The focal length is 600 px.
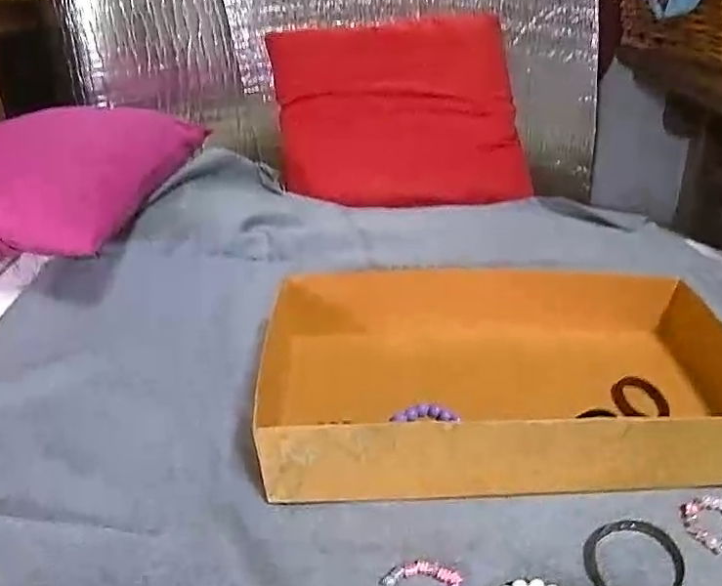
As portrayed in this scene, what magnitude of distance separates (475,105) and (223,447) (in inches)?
30.22

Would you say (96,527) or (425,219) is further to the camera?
(425,219)

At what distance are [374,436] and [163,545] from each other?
146 millimetres

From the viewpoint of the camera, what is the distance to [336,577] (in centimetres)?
30.5

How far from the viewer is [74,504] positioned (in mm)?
356

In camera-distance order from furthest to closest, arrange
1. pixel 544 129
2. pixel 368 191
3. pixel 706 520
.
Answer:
1. pixel 544 129
2. pixel 368 191
3. pixel 706 520

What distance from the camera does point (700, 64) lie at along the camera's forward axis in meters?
0.752

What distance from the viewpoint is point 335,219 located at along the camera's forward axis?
782mm

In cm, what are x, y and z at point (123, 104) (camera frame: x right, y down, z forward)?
(-43.5, -39.0, 107.1)

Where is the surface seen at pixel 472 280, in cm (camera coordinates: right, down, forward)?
(9.4, -1.3, 50.5)

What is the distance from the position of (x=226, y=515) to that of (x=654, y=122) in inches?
45.79

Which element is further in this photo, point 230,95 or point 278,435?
point 230,95

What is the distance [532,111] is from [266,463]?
977 mm

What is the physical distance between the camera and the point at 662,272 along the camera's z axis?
654 millimetres

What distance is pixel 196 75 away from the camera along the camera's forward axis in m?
1.061

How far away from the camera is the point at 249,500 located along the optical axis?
0.361m

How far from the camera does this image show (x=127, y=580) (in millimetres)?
301

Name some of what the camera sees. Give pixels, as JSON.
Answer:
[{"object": "purple beaded bracelet", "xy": [426, 413]}]
